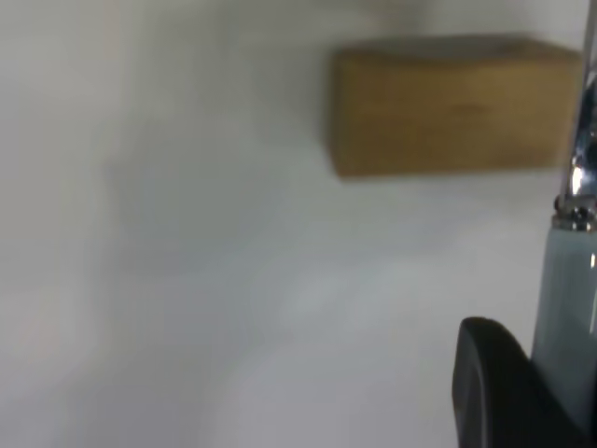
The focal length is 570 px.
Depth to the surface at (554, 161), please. 16cm from the camera.
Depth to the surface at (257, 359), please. 22cm from the camera.
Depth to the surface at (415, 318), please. 21cm from the camera.
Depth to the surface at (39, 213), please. 18cm from the camera.
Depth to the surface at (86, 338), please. 20cm from the camera.
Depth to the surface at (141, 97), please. 17cm from the camera.
